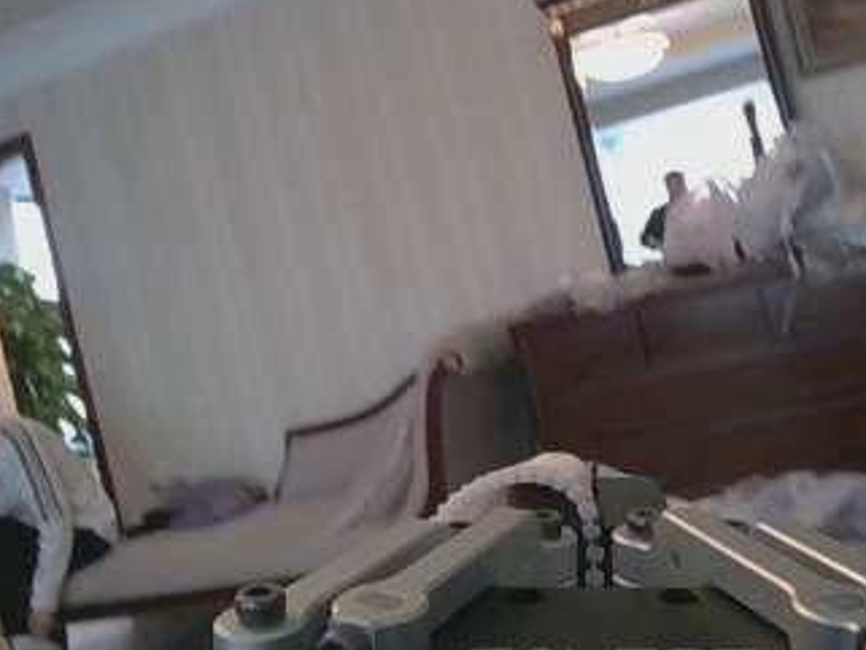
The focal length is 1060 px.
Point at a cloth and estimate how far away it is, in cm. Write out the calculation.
Pixel: (31, 481)
Endpoints: (14, 519), (97, 475)
Size in the image = sqrt((97 - 14)^2 + (519 - 475)^2) = 94 px
Real size: about 31.5 cm
Distance = focal length * real size / size in the image = 1060 * 31.5 / 94 = 355.2 cm
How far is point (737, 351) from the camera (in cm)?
297.5
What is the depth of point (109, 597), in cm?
352.0
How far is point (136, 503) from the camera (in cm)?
436.4
